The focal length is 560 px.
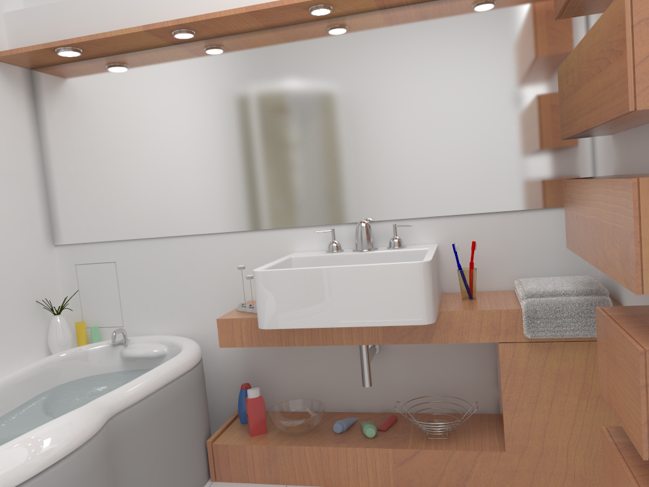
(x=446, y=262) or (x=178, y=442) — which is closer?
(x=178, y=442)

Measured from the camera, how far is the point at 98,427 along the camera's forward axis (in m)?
1.66

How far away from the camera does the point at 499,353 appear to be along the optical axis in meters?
2.06

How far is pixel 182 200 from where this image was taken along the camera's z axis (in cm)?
268

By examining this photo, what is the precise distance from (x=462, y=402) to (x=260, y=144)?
1459mm

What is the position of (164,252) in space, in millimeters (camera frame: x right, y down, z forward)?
(-782, 45, 2746)

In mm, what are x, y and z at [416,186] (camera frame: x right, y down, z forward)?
(393, -243, 2409)

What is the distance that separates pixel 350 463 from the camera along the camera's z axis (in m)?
2.25

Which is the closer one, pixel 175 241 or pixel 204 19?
pixel 204 19

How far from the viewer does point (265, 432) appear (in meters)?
2.44

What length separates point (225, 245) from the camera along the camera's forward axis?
2.66 m

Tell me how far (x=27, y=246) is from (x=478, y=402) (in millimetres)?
2227

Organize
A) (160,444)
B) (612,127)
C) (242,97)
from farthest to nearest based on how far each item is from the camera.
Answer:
(242,97) > (160,444) > (612,127)

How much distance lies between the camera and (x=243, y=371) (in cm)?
271

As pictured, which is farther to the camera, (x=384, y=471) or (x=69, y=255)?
(x=69, y=255)

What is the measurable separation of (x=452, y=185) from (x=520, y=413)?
3.08ft

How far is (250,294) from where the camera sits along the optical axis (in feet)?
8.72

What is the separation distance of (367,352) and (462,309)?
442 mm

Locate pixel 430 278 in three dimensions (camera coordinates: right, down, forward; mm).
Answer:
(361, 118, 1921)

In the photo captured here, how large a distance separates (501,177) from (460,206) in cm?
20

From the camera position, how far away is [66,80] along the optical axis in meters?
2.77

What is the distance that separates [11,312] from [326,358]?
147 centimetres

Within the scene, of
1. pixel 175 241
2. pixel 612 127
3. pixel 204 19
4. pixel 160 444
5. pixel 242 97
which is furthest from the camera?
pixel 175 241
